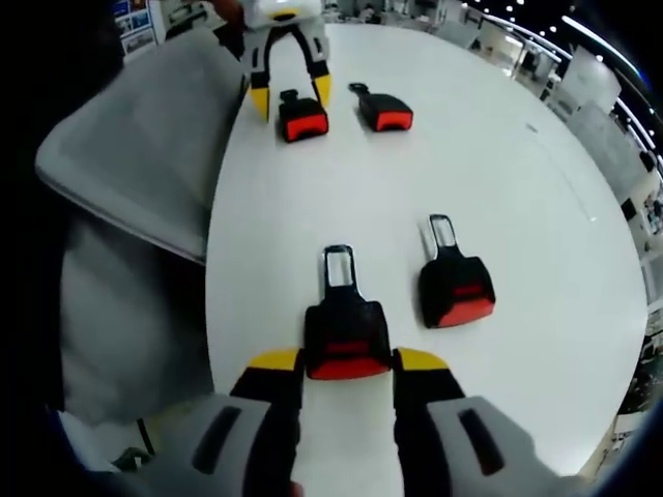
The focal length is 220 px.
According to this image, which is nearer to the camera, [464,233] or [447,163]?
[464,233]

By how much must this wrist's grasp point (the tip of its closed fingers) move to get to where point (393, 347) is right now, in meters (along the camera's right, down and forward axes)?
(0.033, 0.002, 0.011)

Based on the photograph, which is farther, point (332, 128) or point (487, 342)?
point (332, 128)

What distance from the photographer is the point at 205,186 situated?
0.212 m

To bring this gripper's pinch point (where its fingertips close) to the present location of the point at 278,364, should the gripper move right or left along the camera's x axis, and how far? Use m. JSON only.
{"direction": "left", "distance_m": 0.031}

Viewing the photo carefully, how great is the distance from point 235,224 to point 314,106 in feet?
0.512

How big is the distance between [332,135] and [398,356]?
228 millimetres

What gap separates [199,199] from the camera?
195 millimetres

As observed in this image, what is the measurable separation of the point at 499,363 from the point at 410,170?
19.8cm

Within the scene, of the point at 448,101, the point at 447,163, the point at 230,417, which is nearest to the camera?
the point at 230,417

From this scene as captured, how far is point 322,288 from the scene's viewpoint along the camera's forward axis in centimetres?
15.4

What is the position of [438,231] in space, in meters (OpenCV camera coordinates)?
(0.085, -0.019, 0.172)

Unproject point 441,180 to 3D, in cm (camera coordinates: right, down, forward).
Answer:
(10.5, -7.4, 19.7)

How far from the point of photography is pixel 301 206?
182mm

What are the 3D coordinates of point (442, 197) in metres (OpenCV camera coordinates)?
(0.099, -0.054, 0.188)

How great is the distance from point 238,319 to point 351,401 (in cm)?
9.8

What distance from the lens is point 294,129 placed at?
0.661 feet

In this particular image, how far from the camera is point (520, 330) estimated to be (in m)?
0.135

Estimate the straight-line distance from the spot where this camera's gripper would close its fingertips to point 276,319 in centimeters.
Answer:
5.4

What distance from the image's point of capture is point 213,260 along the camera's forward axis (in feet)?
0.532

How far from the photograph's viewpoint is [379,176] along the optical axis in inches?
7.75

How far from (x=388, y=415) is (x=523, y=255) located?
193 millimetres

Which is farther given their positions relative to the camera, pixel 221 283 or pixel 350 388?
pixel 221 283

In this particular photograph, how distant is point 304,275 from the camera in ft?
0.517

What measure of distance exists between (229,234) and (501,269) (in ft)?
0.799

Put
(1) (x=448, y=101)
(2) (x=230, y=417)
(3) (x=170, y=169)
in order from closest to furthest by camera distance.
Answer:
(2) (x=230, y=417)
(3) (x=170, y=169)
(1) (x=448, y=101)

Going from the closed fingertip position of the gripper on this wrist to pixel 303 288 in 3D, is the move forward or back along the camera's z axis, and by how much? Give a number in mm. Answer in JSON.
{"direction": "forward", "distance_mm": 28}
